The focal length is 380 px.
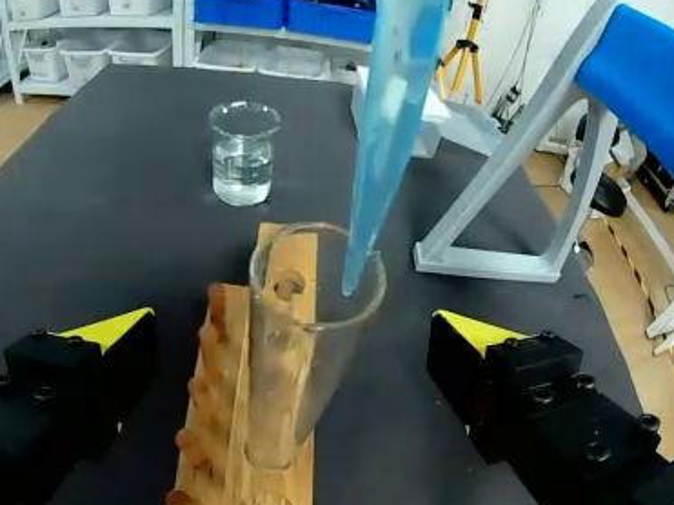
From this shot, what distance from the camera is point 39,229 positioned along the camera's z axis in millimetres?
283

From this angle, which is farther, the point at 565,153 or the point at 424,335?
the point at 565,153

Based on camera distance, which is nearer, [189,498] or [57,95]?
[189,498]

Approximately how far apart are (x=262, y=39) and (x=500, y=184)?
2.004m

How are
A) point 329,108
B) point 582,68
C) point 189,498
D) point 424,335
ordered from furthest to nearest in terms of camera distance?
point 329,108
point 424,335
point 582,68
point 189,498

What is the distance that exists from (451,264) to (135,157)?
354mm

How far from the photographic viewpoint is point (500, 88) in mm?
2231

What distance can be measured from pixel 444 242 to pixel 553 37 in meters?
2.527

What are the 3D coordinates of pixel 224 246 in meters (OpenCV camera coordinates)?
(-0.097, -0.004, 0.324)

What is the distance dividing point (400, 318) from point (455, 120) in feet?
1.125

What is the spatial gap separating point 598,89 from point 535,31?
8.042ft

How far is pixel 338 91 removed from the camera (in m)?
0.580

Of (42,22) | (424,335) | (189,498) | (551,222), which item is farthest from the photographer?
(42,22)

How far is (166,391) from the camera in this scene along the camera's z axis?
0.228 m

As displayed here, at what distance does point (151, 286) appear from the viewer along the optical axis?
28.0 cm

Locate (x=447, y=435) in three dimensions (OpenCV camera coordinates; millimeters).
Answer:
(80, 132, 243)

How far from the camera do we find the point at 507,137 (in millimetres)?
260

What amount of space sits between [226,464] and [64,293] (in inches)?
7.34

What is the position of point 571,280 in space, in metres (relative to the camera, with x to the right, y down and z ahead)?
(0.258, 0.043, 0.367)

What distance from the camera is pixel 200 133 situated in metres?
0.434

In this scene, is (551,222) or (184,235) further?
(551,222)

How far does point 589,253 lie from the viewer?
1629 millimetres

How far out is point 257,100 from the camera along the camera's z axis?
0.515m
